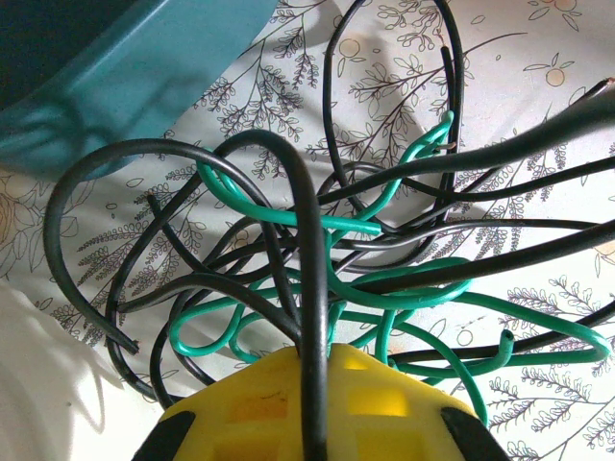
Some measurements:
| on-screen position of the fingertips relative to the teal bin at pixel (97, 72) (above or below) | Below. |
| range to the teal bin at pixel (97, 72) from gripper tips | 9.5 centimeters. |
